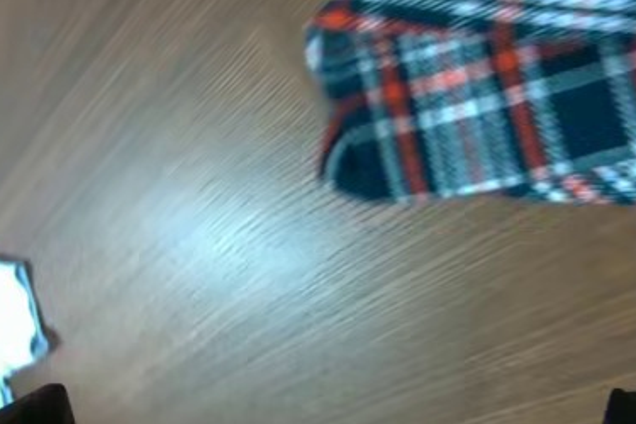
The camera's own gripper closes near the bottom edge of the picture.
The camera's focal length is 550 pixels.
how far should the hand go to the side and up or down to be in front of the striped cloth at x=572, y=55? 7 cm right, then 5 cm up
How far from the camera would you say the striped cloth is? 16 cm
